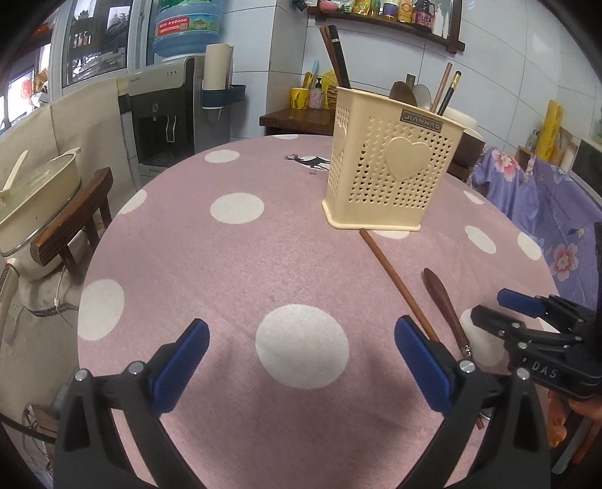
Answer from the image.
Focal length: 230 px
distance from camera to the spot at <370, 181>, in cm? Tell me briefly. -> 22.7 centimeters from the camera.
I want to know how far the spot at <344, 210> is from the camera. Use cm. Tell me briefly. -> Approximately 25.0 centimeters.
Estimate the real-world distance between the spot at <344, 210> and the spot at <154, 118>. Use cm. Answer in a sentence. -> It's about 81.6 centimeters.
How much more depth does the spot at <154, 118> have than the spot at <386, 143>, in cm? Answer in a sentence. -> That's about 41.3 centimeters.
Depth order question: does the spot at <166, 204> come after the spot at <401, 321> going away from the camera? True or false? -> true
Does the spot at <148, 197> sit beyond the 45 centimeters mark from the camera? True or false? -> false
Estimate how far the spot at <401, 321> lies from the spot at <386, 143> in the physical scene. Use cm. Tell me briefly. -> Roughly 16.8 centimeters in a straight line.
